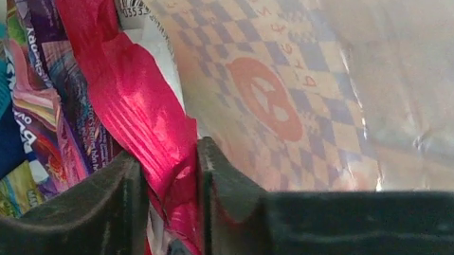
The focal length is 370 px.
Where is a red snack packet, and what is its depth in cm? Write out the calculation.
Location: (135, 102)
Edges: (108, 129), (171, 91)
Size in pixels = √((171 - 108)² + (129 - 91)²) = 74 px
True size ≈ 2.6 cm
Depth = focal length · true size / size in pixels = 370 · 2.6 / 74 = 13.0 cm
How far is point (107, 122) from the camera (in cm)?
12.4
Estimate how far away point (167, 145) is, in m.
0.122
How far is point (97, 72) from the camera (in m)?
0.132
